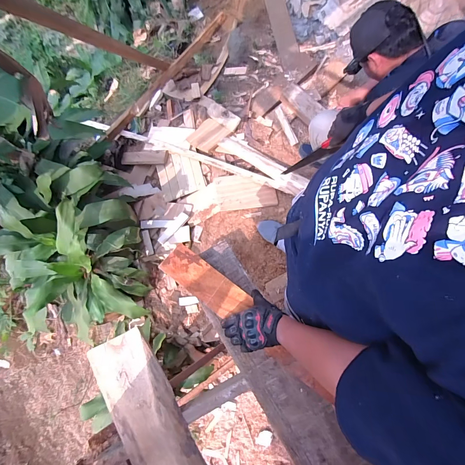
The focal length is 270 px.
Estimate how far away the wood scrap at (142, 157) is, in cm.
168.9
